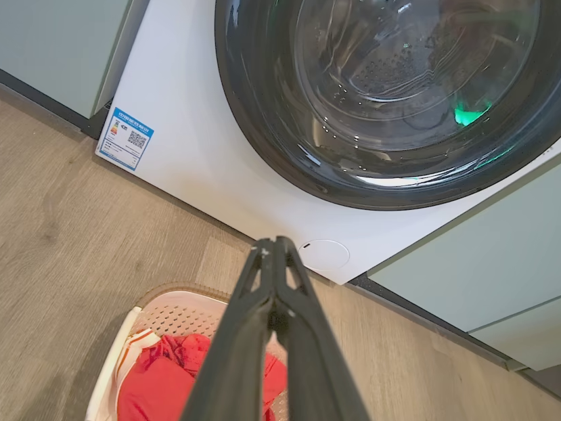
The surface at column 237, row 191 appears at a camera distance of 62 cm.
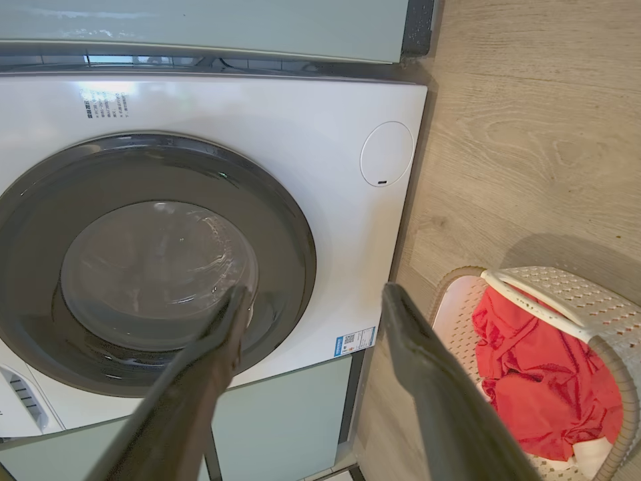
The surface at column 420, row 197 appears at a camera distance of 66 cm.
